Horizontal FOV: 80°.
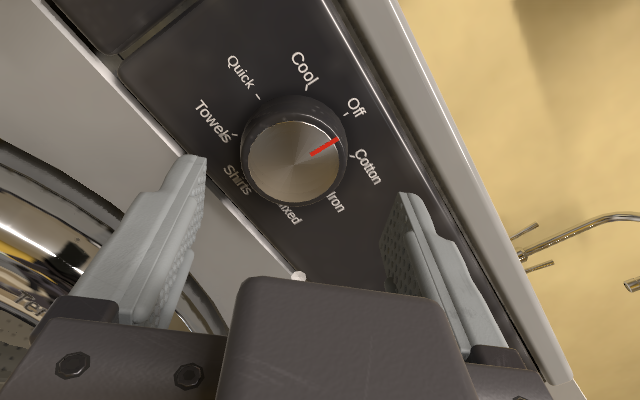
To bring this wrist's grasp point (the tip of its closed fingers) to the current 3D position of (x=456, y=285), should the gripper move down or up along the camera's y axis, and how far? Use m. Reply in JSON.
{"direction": "down", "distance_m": 0.023}

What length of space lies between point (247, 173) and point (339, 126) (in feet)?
0.156

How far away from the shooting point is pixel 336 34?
0.543 ft

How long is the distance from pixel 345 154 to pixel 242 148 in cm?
4.6

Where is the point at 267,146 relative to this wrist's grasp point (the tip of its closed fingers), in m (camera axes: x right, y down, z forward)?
(-0.015, -0.025, 0.012)

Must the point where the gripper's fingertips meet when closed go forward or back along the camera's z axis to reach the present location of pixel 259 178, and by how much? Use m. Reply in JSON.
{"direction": "forward", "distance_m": 0.020}

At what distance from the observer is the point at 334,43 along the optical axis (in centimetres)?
16.7

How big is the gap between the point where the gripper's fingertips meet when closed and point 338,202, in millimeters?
56

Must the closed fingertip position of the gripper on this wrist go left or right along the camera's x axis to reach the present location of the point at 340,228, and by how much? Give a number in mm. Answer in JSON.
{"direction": "right", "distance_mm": 20}

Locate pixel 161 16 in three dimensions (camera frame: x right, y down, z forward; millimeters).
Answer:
(-67, -78, 163)

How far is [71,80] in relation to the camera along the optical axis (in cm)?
17.6

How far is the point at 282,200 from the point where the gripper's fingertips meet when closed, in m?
0.029

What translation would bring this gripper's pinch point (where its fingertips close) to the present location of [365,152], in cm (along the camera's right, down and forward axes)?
(3.2, -2.6, 3.7)

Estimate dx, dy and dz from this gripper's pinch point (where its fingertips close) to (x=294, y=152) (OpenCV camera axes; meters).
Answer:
(-0.003, -0.023, 0.014)

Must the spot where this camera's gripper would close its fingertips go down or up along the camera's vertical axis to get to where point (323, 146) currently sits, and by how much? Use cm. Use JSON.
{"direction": "up", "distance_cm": 2.5}

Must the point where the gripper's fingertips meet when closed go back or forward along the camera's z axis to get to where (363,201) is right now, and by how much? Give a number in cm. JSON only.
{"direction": "forward", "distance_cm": 5.4}

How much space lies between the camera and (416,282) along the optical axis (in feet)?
0.408

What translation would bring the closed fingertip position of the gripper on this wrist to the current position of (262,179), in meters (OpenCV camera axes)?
(-0.018, -0.011, 0.020)

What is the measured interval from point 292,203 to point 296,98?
1.95 inches

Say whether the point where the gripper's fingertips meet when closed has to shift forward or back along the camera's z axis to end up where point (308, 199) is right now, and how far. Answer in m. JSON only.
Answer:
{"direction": "forward", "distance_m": 0.027}
